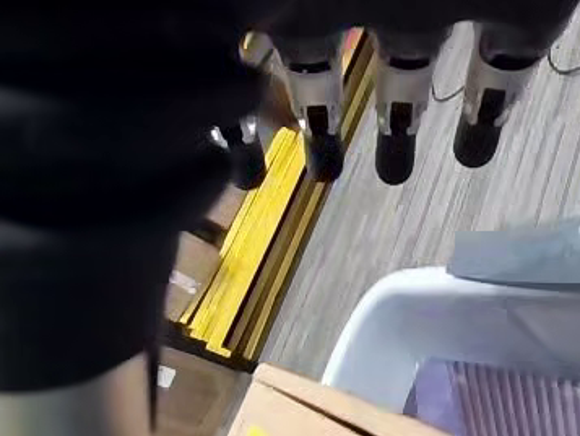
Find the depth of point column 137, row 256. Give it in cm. I'd say 6.8 cm.
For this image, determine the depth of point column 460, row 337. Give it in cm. Its depth is about 24.0 cm.
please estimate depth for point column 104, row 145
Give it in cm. It's about 6.0 cm away.
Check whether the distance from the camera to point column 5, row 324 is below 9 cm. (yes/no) yes
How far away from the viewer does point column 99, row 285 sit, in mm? About 66 mm.
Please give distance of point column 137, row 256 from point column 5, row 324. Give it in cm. About 1.7 cm apart.
